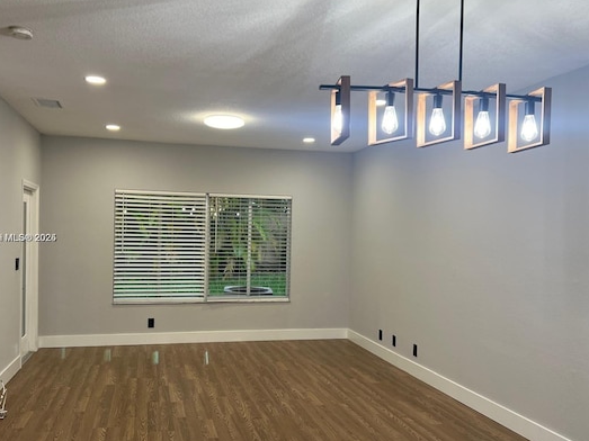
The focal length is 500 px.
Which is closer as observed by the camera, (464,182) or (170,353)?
(464,182)

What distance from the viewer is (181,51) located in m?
3.11

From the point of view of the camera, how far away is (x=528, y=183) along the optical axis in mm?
3716

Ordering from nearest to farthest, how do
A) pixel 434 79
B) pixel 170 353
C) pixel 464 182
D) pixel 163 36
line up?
1. pixel 163 36
2. pixel 434 79
3. pixel 464 182
4. pixel 170 353

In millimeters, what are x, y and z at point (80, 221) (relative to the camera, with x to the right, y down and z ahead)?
(-2625, 8, 6014)

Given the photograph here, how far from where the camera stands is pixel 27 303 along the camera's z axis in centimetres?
555

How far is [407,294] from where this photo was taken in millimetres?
5346

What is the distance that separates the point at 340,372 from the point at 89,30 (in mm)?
3891

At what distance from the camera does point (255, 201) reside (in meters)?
6.67

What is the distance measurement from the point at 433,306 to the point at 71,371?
3.63 meters

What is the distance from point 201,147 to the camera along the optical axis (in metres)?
6.46

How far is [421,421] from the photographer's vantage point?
12.6 ft

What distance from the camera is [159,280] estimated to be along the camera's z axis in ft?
20.7

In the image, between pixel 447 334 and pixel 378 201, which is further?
pixel 378 201

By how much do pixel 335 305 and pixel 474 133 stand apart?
4907 millimetres

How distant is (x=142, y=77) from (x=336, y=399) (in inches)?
120

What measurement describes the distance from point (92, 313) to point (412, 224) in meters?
3.97

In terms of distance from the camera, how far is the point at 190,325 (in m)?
6.37

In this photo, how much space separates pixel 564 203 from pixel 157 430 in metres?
3.21

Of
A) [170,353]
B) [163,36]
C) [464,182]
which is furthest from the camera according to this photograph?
[170,353]

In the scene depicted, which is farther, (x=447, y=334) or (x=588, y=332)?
(x=447, y=334)

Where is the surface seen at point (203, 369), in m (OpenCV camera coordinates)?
(-0.95, 1.55, 5.09)

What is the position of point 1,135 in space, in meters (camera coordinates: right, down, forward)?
(-2.53, -0.73, 4.23)
